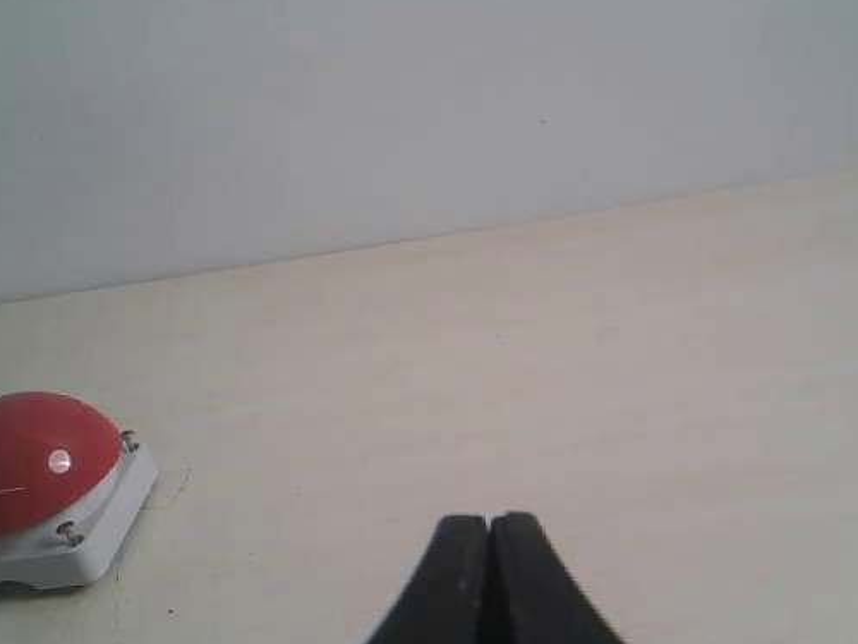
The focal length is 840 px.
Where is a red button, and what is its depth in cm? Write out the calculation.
Pixel: (19, 461)
Edges: (45, 392), (45, 589)
Size in the image = 589 - 392 = 197 px
Actual size ≈ 9.1 cm
Distance = focal length * actual size / size in the image = 840 * 9.1 / 197 = 38.8 cm
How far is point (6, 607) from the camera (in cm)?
38.7
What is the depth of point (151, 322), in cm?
62.3
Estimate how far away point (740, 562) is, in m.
0.35
